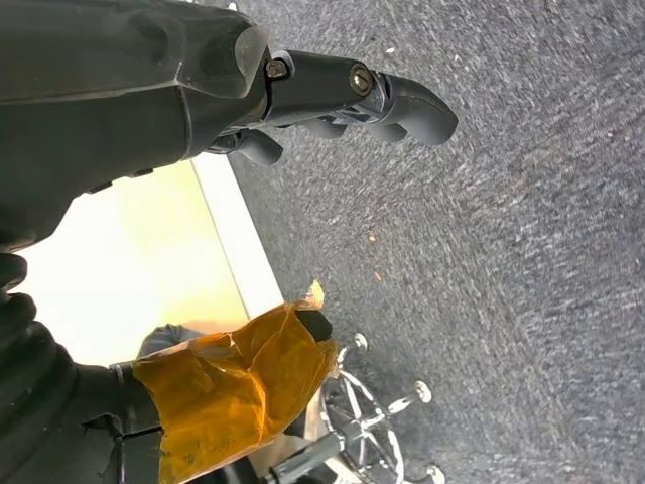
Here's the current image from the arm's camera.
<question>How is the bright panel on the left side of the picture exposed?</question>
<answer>Overexposed, nearly pure white</answer>
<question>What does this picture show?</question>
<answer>A black robotic hand, with amber tape wrapped around one part of it, is held above a grey carpeted floor, with a shiny metal wheeled base below.</answer>
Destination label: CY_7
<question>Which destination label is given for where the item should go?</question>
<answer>The destination label is CY_7.</answer>
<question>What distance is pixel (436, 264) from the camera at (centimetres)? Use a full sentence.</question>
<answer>In this image, the depth of pixel (436, 264) is roughly 69.1 cm.</answer>
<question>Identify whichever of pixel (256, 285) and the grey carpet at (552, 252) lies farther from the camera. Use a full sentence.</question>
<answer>Comparing pixel (256, 285) with the grey carpet at (552, 252), the object at greater depth is pixel (256, 285).</answer>
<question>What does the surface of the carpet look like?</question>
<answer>It has a speckled, streaky texture in shades of grey.</answer>
